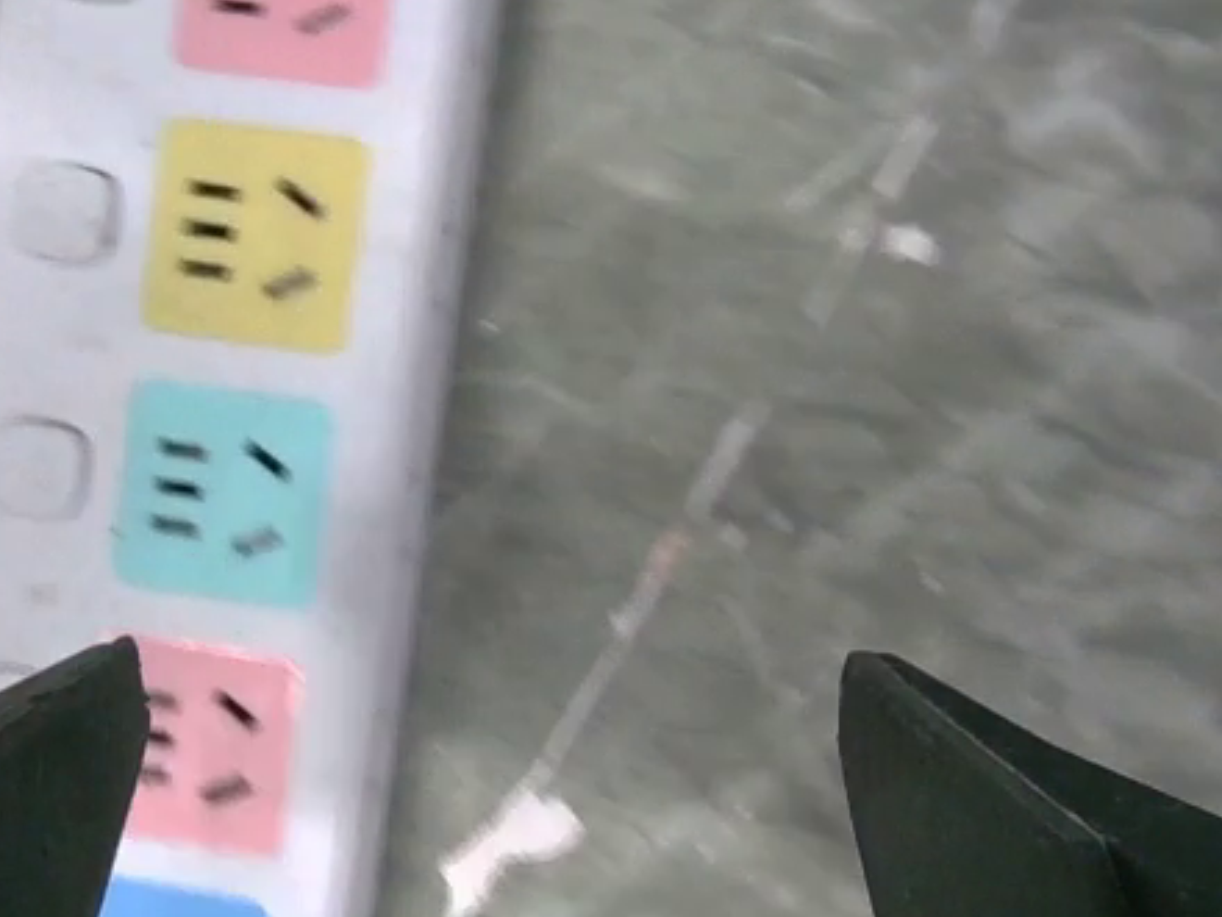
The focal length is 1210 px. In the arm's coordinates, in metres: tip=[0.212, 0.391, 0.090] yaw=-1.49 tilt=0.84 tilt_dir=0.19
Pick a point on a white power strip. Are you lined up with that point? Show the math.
White power strip: at (243, 4)
Where the gripper would land if lowered straight down: (560, 610)
Offset right in the picture ≈ -0.046 m
Offset up in the picture ≈ 0.100 m
Picture right, in the arm's axes = (cos(yaw), sin(yaw)) = (cos(-1.49), sin(-1.49)) = (0.081, -0.997)
Picture up, in the arm's axes = (-sin(yaw), cos(yaw)) = (0.997, 0.081)
Move = offset right · picture right + offset up · picture up = -0.046 · (0.081, -0.997) + 0.100 · (0.997, 0.081) = (0.096, 0.054) m
Target = tip + move = (0.212, 0.391) + (0.096, 0.054) = (0.308, 0.445) m
Distance to move = √(0.096² + 0.054²) = 0.110 m
Lined up (within 0.02 m)? 0.110 ≥ 0.02, so no
